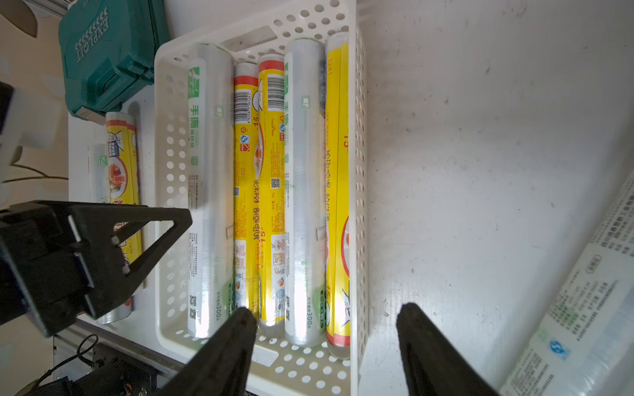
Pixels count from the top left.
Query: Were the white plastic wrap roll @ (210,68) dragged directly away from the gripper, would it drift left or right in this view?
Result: left
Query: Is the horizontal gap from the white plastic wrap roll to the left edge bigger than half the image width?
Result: no
